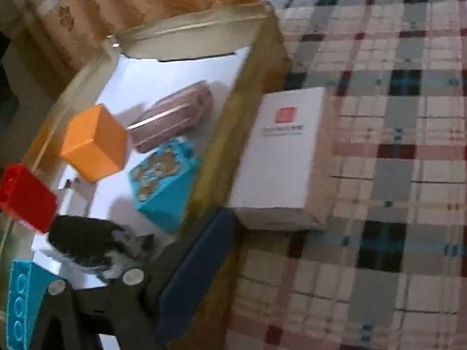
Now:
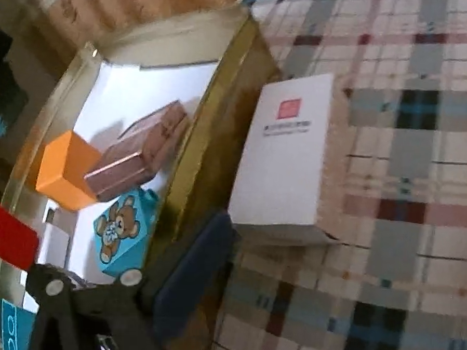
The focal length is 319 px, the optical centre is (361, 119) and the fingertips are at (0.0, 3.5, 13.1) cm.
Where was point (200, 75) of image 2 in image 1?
[220, 64]
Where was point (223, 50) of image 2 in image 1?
[242, 43]
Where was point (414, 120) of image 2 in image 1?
[403, 89]
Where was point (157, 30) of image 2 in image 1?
[179, 25]
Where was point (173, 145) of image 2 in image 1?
[204, 111]
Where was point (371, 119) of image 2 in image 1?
[368, 91]
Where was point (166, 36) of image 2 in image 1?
[187, 31]
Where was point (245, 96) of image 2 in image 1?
[269, 77]
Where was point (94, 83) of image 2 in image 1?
[111, 73]
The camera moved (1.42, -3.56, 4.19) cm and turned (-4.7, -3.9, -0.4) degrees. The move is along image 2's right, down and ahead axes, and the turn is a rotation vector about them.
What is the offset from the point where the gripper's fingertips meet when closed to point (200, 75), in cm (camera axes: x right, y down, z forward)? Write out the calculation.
Match in image 1: (220, 64)
Lens distortion: large, but it mostly cancels out here
Without the rotation = (220, 64) rotated by (4.7, 3.9, 0.4) degrees = (244, 38)
Disparity in x = 244 - 200 = 44 px
Pixels from centre = 244 - 361 = -117 px
Depth = (focal length * move right - pixels from centre * move ahead) / disparity = (319 * 1.42 - (-117) * 4.19) / 44 = (452.98 - (-490.23)) / 44 = 943.21 / 44 = 21.4 cm
Right of the camera ~ -12.0 cm
Down from the camera ~ -3.2 cm
Offset = (right, down, depth) - fingertips = (-12.0, -3.2, 21.4) - (0.0, 3.5, 13.1) = (-12.0, -6.7, 8.3) cm
Would closing now pinch that exact spot? no
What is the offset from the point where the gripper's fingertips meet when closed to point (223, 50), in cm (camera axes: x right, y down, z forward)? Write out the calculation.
Match in image 1: (242, 43)
Lens distortion: large, but it mostly cancels out here
Without the rotation = (242, 43) rotated by (4.7, 3.9, 0.4) degrees = (264, 16)
Disparity in x = 264 - 223 = 41 px
Pixels from centre = 264 - 361 = -97 px
Depth = (focal length * move right - pixels from centre * move ahead) / disparity = (319 * 1.42 - (-97) * 4.19) / 41 = (452.98 - (-406.43)) / 41 = 859.41 / 41 = 21.0 cm
Right of the camera ~ -9.9 cm
Down from the camera ~ -5.0 cm
Offset = (right, down, depth) - fingertips = (-9.9, -5.0, 21.0) - (0.0, 3.5, 13.1) = (-9.9, -8.5, 7.9) cm
Would closing now pinch that exact spot? no
